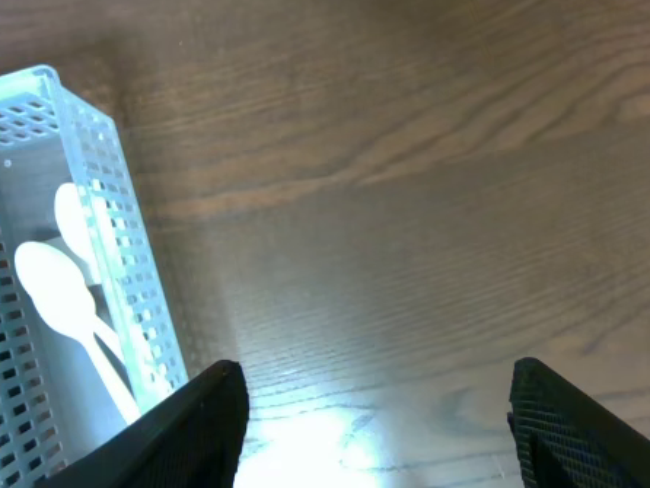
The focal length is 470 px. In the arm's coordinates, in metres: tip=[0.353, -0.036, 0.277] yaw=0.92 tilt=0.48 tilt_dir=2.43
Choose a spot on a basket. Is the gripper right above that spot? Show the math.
Basket: at (10, 139)
Going straight down, the gripper lands at: (360, 286)
Gap right in the image ~ -0.269 m
Gap up in the image ~ 0.113 m
Image right, in the arm's axes = (cos(yaw), sin(yaw)) = (cos(0.92), sin(0.92)) = (0.606, 0.796)
Image up, in the arm's axes = (-sin(yaw), cos(yaw)) = (-0.796, 0.606)
Move = gap right * image right + gap up * image up = -0.269 * (0.606, 0.796) + 0.113 * (-0.796, 0.606) = (-0.253, -0.146) m
New position = tip + move = (0.353, -0.036) + (-0.253, -0.146) = (0.100, -0.182) m
Length of the move = sqrt((-0.253)**2 + (-0.146)**2) = 0.292 m
Lined up (within 0.02 m)? 0.292 >= 0.02, so no
